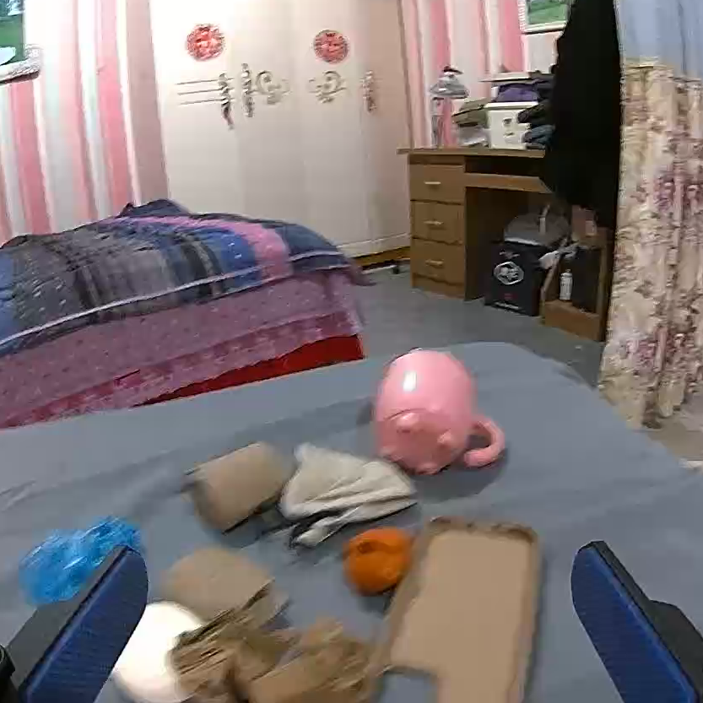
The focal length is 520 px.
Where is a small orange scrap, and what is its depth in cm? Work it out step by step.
Position in the image: (377, 558)
Opposite edges: (379, 527), (379, 595)
Apparent span = 595 − 527 = 68 px
Physical span ≈ 3.9 cm
Distance = focal length × physical span ÷ apparent span = 520 × 3.9 ÷ 68 = 29.8 cm
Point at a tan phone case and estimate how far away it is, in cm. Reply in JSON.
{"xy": [462, 619], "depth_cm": 26.2}
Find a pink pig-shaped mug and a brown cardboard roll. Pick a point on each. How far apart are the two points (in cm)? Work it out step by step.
Pink pig-shaped mug: pixel (432, 417), depth ≈ 36.3 cm
Brown cardboard roll: pixel (238, 489), depth ≈ 33.8 cm
Gap in the image plane ≈ 14.0 cm
Depth gap = 36.3 − 33.8 = 2.5 cm
Distance = √(gap in the image plane² + depth gap²) = √(14.0² + 2.5²) = 14.2 cm
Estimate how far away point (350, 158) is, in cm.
282.2
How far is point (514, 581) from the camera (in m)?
0.281
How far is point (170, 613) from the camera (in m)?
0.254
